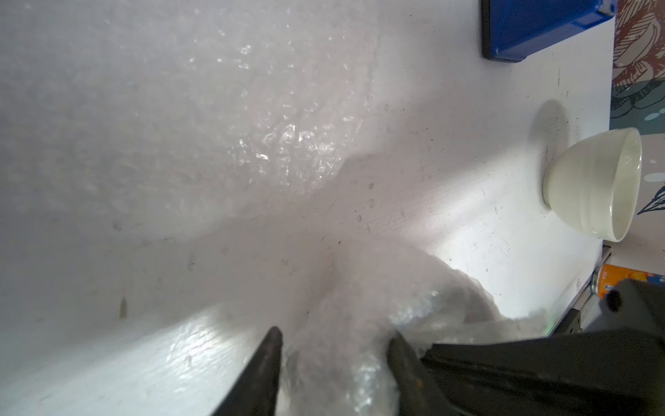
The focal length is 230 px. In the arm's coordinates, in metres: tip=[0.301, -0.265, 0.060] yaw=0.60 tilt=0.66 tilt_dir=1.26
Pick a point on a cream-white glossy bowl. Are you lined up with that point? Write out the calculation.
Cream-white glossy bowl: at (592, 178)
Spot straight below the gripper: (331, 335)
Gap right in the image ~ 0.303 m
Gap up in the image ~ 0.060 m
Image right, in the arm's axes = (cos(yaw), sin(yaw)) = (cos(0.60), sin(0.60)) = (0.825, 0.565)
Image up, in the arm's axes = (-sin(yaw), cos(yaw)) = (-0.565, 0.825)
Move = gap right * image right + gap up * image up = 0.303 * (0.825, 0.565) + 0.060 * (-0.565, 0.825) = (0.216, 0.221) m
Goal = tip + move = (0.301, -0.265) + (0.216, 0.221) = (0.517, -0.044) m
Distance to move = sqrt(0.216**2 + 0.221**2) = 0.309 m
Lined up (within 0.02 m)? 0.309 >= 0.02, so no
